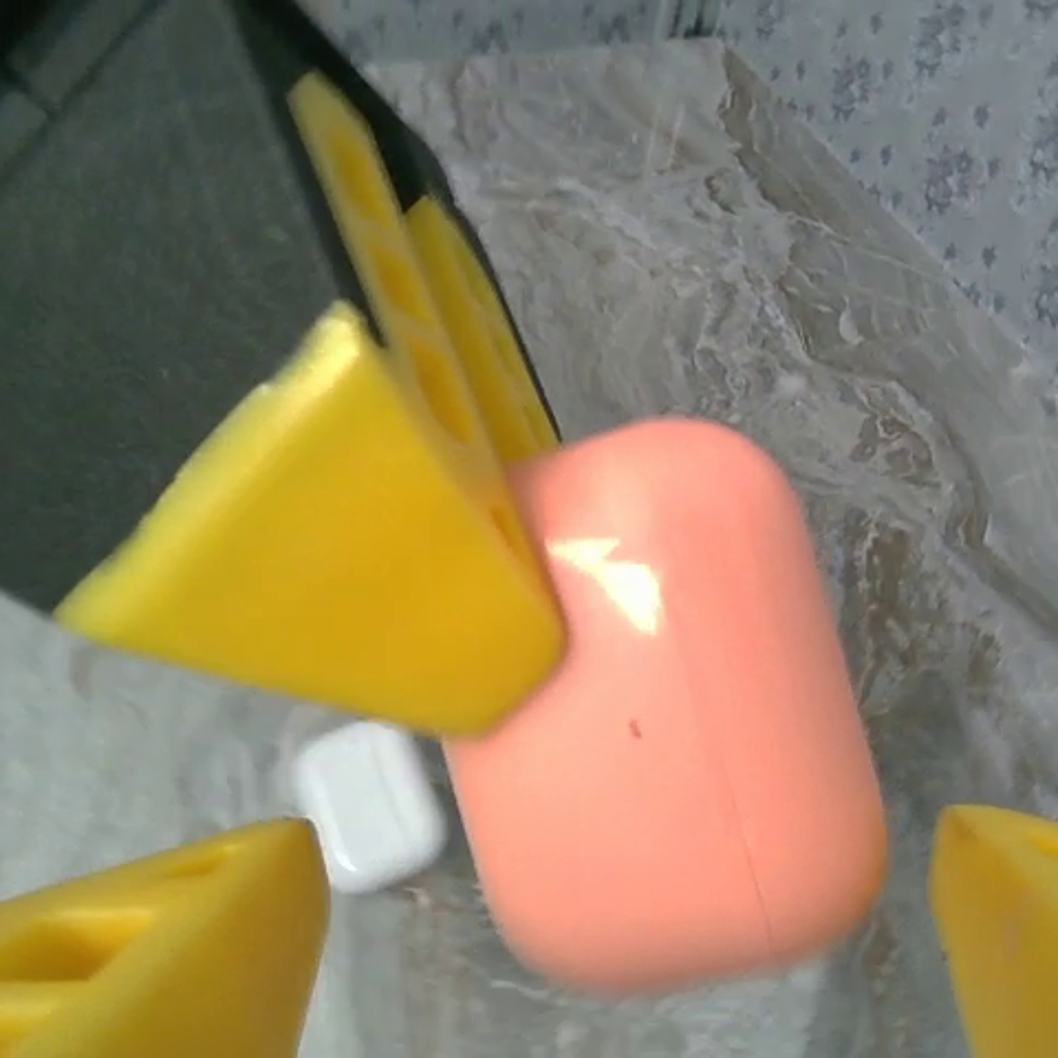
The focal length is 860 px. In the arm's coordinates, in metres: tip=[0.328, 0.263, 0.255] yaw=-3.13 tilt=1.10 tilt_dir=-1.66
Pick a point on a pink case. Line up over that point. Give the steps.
Pink case: pixel (671, 706)
Where the gripper would land: (627, 855)
Gap right in the image ≈ 0.001 m
Gap up in the image ≈ 0.009 m
Image right, in the arm's axes = (cos(yaw), sin(yaw)) = (cos(-3.13), sin(-3.13)) = (-1.000, -0.012)
Image up, in the arm's axes = (-sin(yaw), cos(yaw)) = (0.012, -1.000)
Move = gap right · image right + gap up · image up = 0.001 · (-1.000, -0.012) + 0.009 · (0.012, -1.000) = (-0.001, -0.009) m
New position = tip + move = (0.328, 0.263) + (-0.001, -0.009) = (0.327, 0.254) m
Length of the move = √((-0.001)² + (-0.009)²) = 0.009 m
Lined up already (within 0.02 m)? 0.009 < 0.02, so yes
